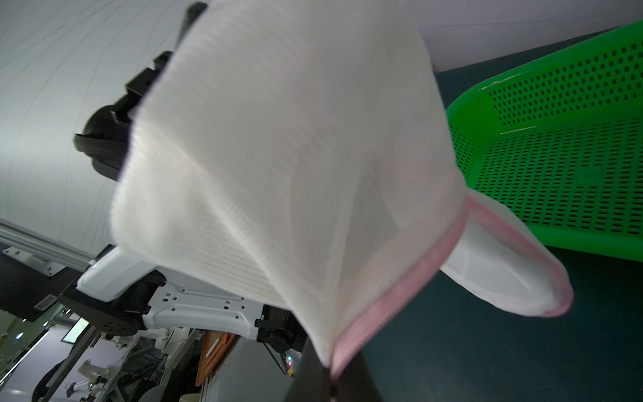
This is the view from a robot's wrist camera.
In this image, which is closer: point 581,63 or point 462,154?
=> point 581,63
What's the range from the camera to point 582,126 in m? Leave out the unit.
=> 0.335
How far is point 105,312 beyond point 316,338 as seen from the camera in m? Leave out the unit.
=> 0.280
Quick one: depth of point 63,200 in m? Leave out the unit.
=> 0.568
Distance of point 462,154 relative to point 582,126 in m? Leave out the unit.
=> 0.156
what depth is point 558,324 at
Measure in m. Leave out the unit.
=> 0.249
